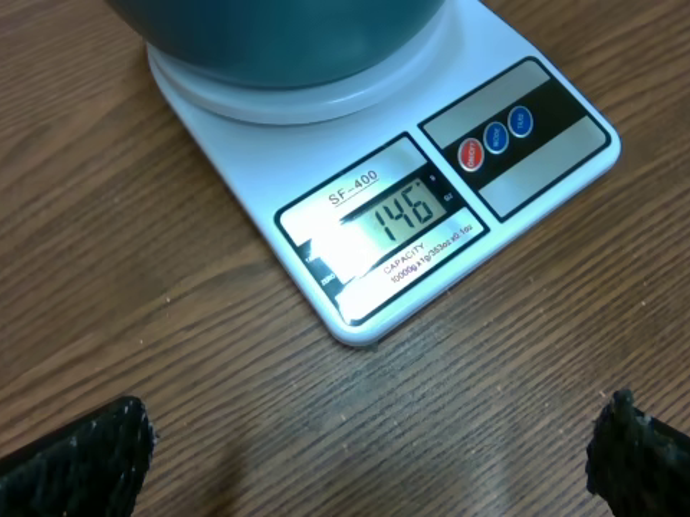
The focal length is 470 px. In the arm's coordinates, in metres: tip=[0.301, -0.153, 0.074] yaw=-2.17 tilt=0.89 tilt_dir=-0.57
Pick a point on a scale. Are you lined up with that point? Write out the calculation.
Scale: at (393, 216)
Spot straight below the gripper: (383, 446)
Error right in the image ≈ 0.004 m
Error up in the image ≈ 0.084 m
Image right, in the arm's axes = (cos(yaw), sin(yaw)) = (cos(-2.17), sin(-2.17)) = (-0.564, -0.826)
Image up, in the arm's axes = (-sin(yaw), cos(yaw)) = (0.826, -0.564)
Move = error right × image right + error up × image up = 0.004 × (-0.564, -0.826) + 0.084 × (0.826, -0.564) = (0.067, -0.051) m
New position = tip + move = (0.301, -0.153) + (0.067, -0.051) = (0.368, -0.204) m
Distance to move = √(0.067² + (-0.051)²) = 0.084 m
Lined up (within 0.02 m)? 0.084 ≥ 0.02, so no
